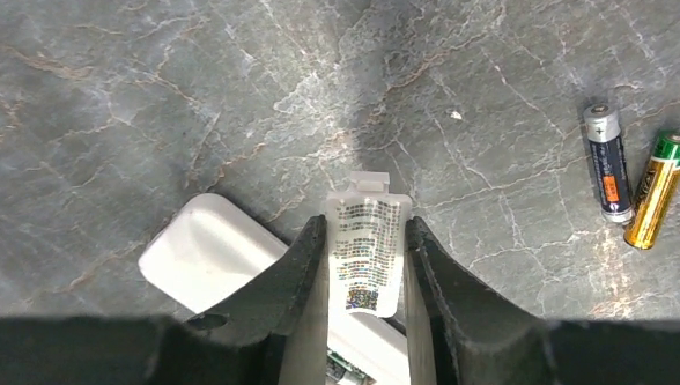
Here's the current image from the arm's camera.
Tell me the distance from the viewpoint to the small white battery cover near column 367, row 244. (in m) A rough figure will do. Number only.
0.15
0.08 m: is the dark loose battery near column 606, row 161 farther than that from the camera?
Yep.
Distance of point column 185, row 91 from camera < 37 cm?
Yep.
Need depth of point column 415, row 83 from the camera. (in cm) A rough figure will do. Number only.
16
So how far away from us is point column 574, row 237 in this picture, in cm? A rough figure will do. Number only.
18
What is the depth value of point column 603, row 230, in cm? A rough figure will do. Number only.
18
